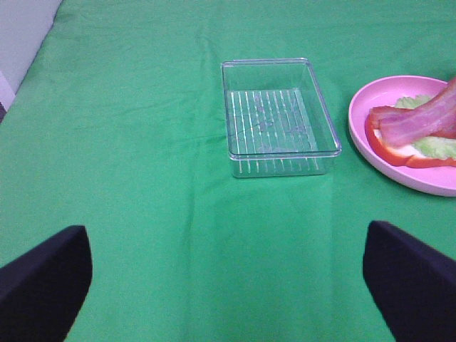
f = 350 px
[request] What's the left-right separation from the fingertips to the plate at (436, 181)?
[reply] Right: 26.2 cm.
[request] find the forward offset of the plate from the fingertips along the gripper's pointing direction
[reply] Approximately 29.1 cm.
